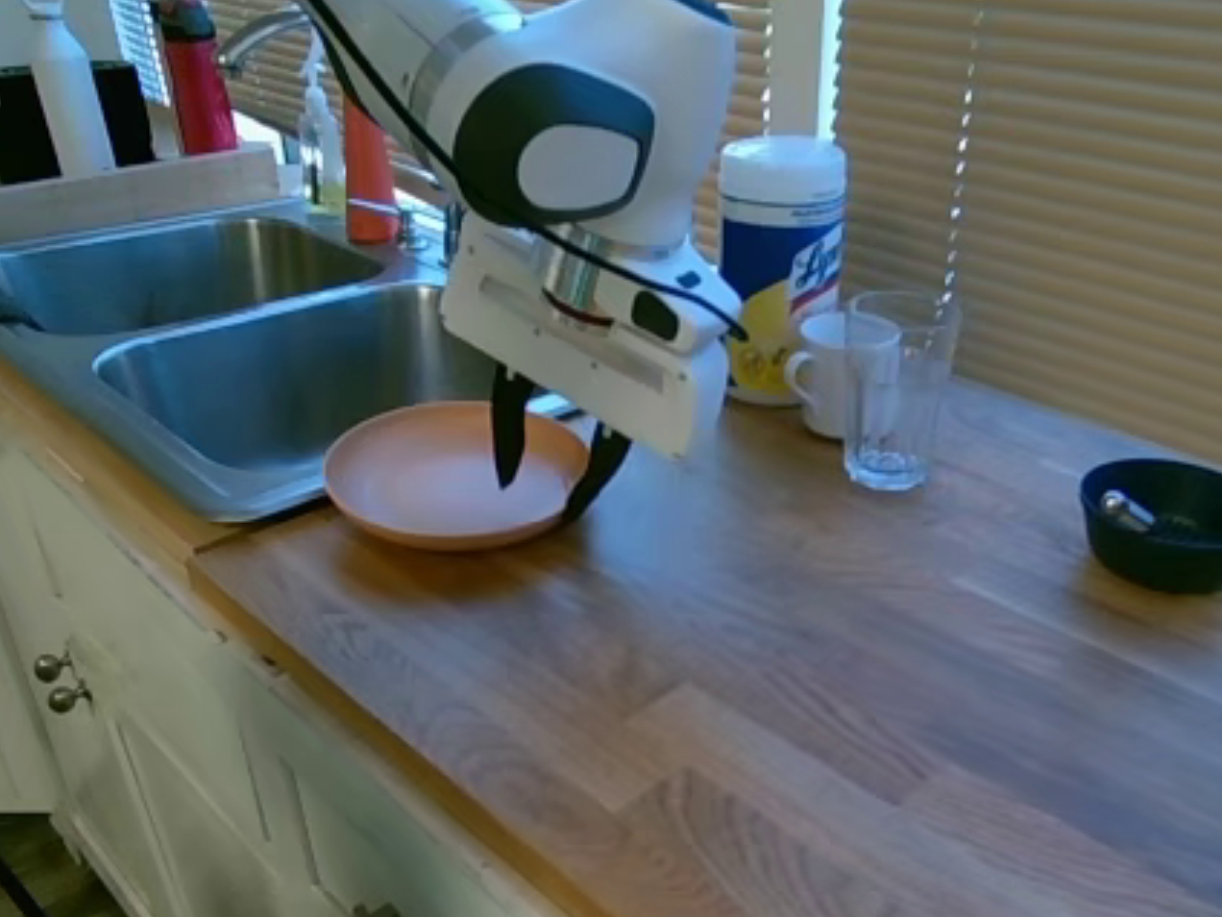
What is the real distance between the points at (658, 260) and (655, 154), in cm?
6.5
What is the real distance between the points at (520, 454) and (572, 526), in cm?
6.6
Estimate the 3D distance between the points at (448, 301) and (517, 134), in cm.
22.0
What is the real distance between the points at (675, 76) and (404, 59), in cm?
13.5
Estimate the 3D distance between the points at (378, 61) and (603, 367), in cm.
20.9
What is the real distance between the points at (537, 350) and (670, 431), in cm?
10.3
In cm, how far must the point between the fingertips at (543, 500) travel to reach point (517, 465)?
3.1
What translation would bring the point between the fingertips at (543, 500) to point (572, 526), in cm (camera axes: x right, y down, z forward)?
2.2, 1.9, -1.9
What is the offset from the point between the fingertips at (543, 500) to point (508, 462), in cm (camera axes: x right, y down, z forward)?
-2.3, -2.5, -1.0
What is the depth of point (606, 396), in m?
0.71
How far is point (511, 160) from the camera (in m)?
0.54
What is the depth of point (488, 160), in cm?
53.8
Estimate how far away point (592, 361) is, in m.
0.70
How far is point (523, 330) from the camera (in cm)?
71.7
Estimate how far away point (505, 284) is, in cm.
71.1
